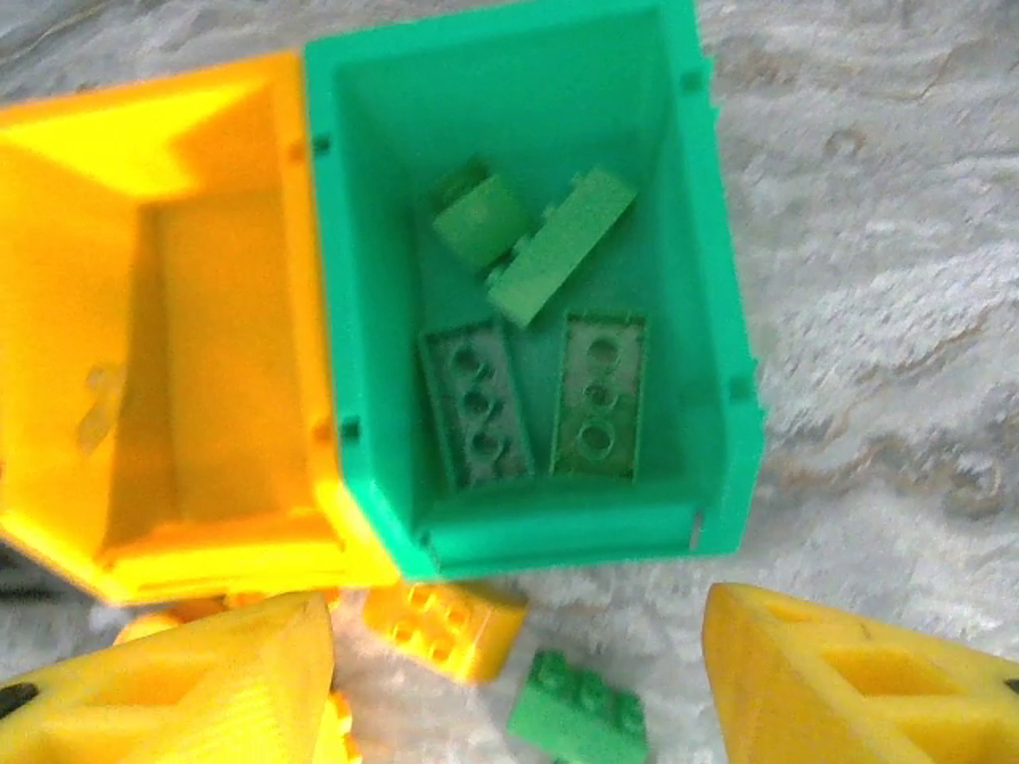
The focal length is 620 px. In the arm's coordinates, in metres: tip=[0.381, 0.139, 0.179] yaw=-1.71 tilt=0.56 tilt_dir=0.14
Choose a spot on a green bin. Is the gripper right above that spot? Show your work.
Green bin: at (558, 538)
Spot straight below the gripper: (575, 518)
Error right in the image ≈ -0.006 m
Error up in the image ≈ -0.007 m
Image right, in the arm's axes = (cos(yaw), sin(yaw)) = (cos(-1.71), sin(-1.71)) = (-0.139, -0.990)
Image up, in the arm's axes = (-sin(yaw), cos(yaw)) = (0.990, -0.139)
Move = error right · image right + error up · image up = -0.006 · (-0.139, -0.990) + (-0.007) · (0.990, -0.139) = (-0.006, 0.007) m
Target = tip + move = (0.381, 0.139) + (-0.006, 0.007) = (0.375, 0.146) m
Length of the move = √((-0.006)² + 0.007²) = 0.009 m
Lined up (within 0.02 m)? 0.009 < 0.02, so yes
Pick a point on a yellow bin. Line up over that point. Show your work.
Yellow bin: at (191, 350)
Spot straight below the gripper: (575, 518)
Error right in the image ≈ -0.172 m
Error up in the image ≈ 0.069 m
Image right, in the arm's axes = (cos(yaw), sin(yaw)) = (cos(-1.71), sin(-1.71)) = (-0.139, -0.990)
Image up, in the arm's axes = (-sin(yaw), cos(yaw)) = (0.990, -0.139)
Move = error right · image right + error up · image up = -0.172 · (-0.139, -0.990) + 0.069 · (0.990, -0.139) = (0.092, 0.161) m
Target = tip + move = (0.381, 0.139) + (0.092, 0.161) = (0.473, 0.300) m
Length of the move = √(0.092² + 0.161²) = 0.185 m
Lined up already (within 0.02 m)? 0.185 ≥ 0.02, so no
